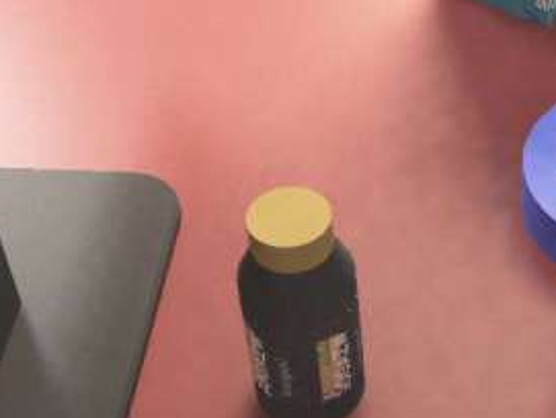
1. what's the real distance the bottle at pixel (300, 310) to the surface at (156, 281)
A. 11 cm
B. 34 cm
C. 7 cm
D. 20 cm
A
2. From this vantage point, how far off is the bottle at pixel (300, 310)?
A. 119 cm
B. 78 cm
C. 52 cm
C
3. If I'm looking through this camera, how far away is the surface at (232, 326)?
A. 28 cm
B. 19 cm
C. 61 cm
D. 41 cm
C
